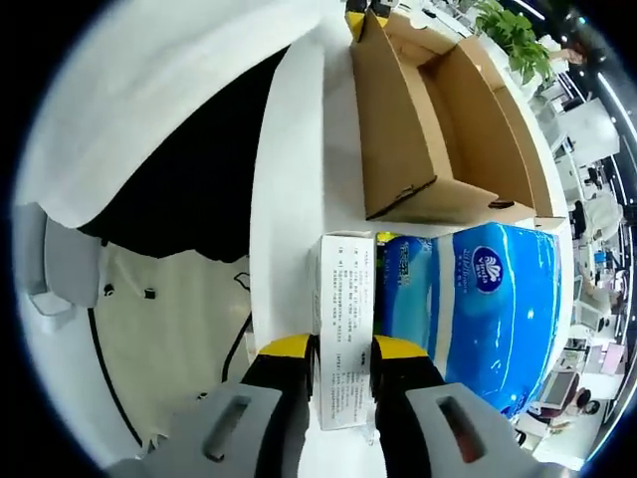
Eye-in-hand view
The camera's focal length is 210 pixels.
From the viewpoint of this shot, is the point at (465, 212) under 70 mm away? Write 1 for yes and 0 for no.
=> 0
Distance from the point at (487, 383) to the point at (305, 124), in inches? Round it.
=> 9 in
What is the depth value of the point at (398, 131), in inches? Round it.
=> 5 in
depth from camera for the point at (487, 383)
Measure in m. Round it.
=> 0.06 m
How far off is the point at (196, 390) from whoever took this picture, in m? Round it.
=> 0.73 m
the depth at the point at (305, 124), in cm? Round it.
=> 18 cm
